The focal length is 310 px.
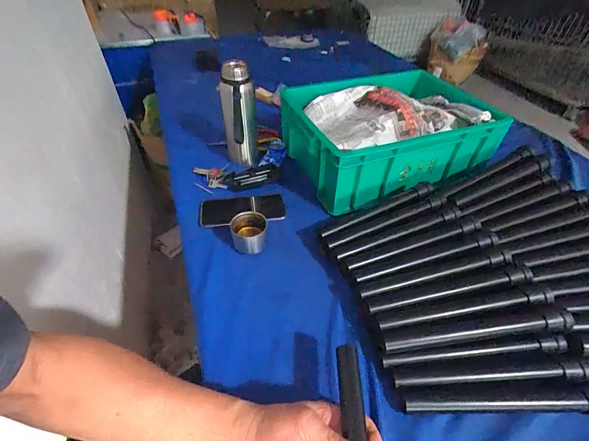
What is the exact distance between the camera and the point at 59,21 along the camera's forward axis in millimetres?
796

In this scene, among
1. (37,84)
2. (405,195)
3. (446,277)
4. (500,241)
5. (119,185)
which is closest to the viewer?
(446,277)

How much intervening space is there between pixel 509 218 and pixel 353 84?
0.433m

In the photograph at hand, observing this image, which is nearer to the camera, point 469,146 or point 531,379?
point 531,379

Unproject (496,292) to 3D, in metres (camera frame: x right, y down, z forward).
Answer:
(0.282, 0.101, 0.435)

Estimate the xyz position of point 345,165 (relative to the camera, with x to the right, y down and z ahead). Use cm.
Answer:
(8.7, -9.3, 53.0)

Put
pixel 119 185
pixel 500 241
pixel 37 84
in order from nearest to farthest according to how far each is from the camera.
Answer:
pixel 500 241 < pixel 37 84 < pixel 119 185

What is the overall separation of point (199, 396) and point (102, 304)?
609mm

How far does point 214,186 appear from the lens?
0.663 metres

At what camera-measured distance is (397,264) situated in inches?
18.81

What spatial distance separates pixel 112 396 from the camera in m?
0.303

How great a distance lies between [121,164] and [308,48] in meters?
0.878

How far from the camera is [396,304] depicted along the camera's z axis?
43.1cm

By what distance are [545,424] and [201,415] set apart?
0.388 m

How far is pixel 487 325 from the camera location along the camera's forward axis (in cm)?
40.5

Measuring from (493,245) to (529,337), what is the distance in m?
0.143

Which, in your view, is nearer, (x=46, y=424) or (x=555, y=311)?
(x=46, y=424)

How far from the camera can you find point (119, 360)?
32.2 cm

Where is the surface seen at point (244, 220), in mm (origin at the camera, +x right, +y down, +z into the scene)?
(-88, 0, 548)

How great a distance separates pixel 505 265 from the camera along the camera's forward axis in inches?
18.25

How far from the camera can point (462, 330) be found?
0.402 m

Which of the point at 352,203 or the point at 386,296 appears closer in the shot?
the point at 386,296

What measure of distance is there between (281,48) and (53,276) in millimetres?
1105
